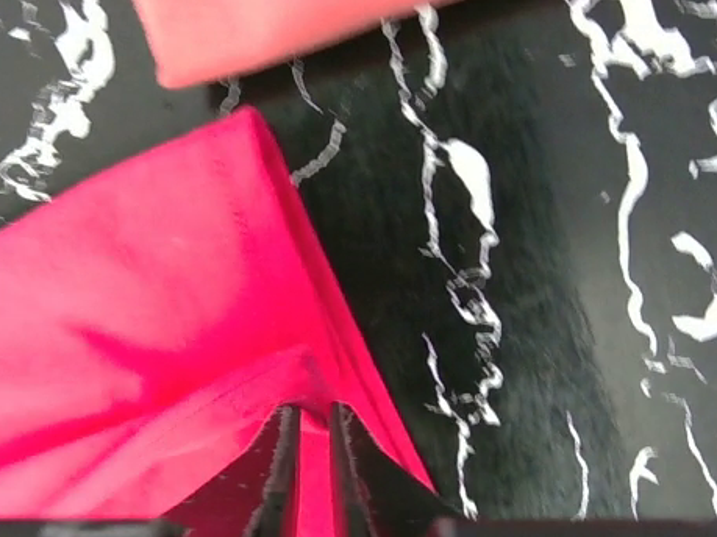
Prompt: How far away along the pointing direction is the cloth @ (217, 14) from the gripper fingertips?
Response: 8.0 cm

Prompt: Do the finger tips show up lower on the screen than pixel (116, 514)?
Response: no

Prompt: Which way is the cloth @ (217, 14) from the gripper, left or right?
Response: left

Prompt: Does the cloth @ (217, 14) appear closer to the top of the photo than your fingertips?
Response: yes

